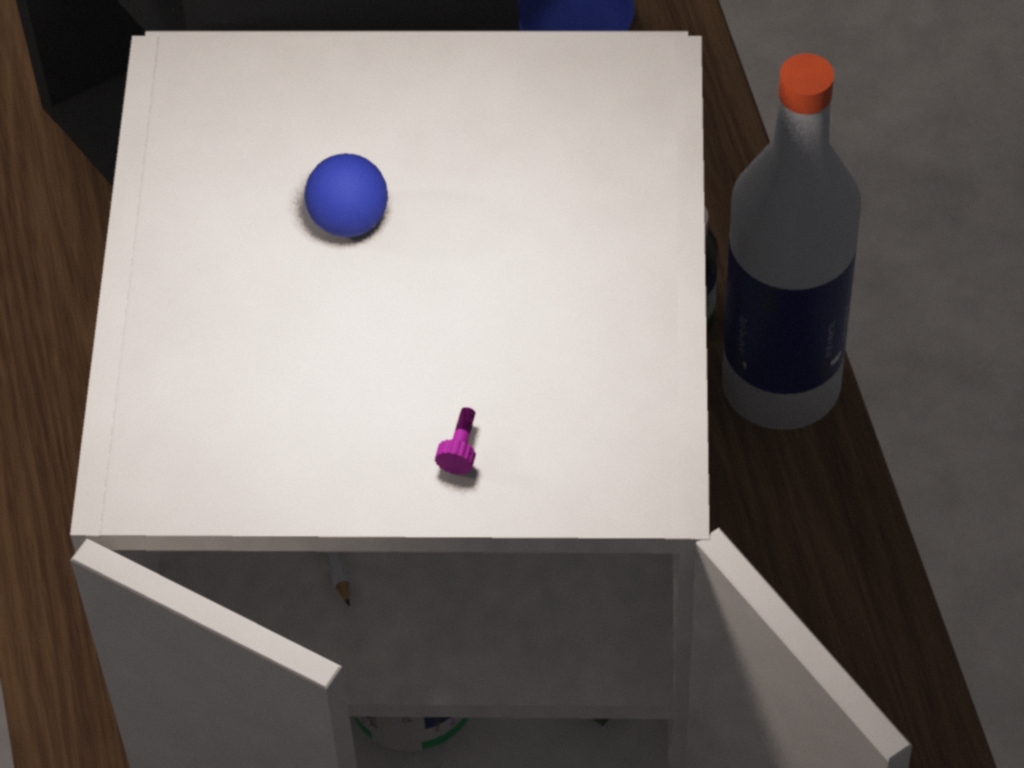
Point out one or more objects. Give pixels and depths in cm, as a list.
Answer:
- bolt [457, 447]: 144.8 cm

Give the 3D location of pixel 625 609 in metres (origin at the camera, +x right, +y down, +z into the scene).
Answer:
(0.061, 0.121, 1.612)

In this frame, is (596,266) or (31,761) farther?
(31,761)

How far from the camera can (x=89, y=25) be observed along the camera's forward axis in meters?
2.004

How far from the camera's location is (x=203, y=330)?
151.5 cm

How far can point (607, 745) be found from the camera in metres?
1.757

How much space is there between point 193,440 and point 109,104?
2.005 ft

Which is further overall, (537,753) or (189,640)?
(537,753)

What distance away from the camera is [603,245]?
1538 millimetres

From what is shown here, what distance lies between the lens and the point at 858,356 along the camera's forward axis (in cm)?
300.6

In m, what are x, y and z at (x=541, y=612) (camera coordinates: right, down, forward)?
(0.016, 0.123, 1.613)

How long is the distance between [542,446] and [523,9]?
676 millimetres

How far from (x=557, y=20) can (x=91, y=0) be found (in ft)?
1.066

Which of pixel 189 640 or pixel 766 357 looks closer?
pixel 189 640

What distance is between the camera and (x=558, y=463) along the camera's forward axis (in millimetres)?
1464

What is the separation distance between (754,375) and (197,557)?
400 mm

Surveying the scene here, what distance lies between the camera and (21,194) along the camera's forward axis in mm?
2017

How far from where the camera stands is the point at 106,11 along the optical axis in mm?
2005
